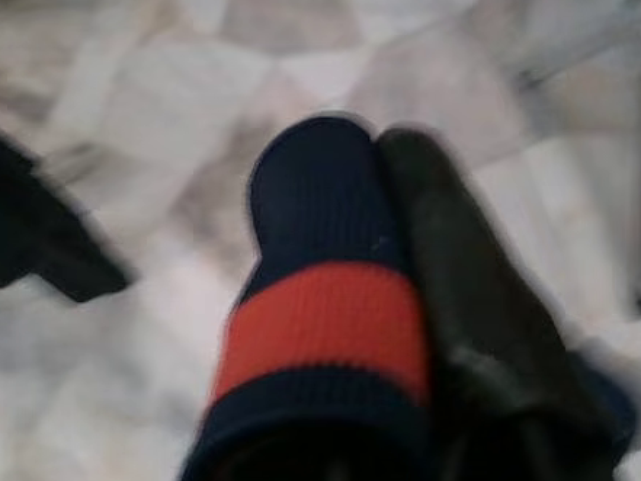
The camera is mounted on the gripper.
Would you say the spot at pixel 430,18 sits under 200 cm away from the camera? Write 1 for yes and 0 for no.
1

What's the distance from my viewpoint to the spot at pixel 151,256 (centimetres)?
Maybe 94.8 cm.

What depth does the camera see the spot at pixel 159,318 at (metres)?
Somewhere near 0.901 m.

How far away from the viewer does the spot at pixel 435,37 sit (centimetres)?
About 106.6 cm from the camera.

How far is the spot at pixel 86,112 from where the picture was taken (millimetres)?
It's 1108 mm away.

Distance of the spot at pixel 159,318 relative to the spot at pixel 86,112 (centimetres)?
approx 46.9 cm

